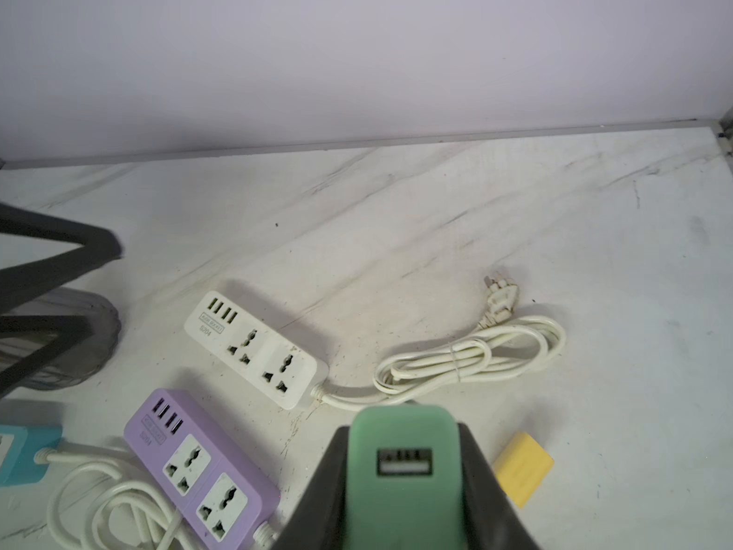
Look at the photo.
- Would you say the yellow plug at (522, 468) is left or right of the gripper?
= right
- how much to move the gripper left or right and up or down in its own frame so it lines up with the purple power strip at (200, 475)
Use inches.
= left by 6.9 and down by 7.4
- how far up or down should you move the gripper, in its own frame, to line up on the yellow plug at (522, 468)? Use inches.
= down by 5.6
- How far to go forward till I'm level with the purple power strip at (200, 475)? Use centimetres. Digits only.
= 10.5
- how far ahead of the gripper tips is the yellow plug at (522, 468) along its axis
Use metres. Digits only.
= 0.086
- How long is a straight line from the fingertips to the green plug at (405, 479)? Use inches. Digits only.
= 0.9
